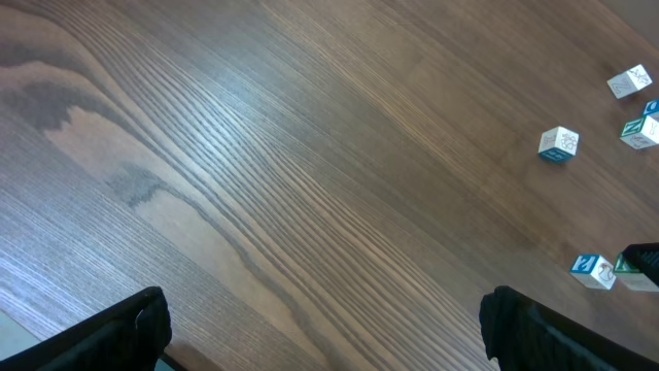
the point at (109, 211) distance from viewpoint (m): 0.346
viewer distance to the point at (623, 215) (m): 0.446
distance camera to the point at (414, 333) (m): 0.375
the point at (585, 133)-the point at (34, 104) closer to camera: point at (34, 104)
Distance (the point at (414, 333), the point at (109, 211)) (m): 0.355
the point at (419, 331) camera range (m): 0.376
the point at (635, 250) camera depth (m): 0.342
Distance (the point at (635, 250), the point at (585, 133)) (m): 0.188
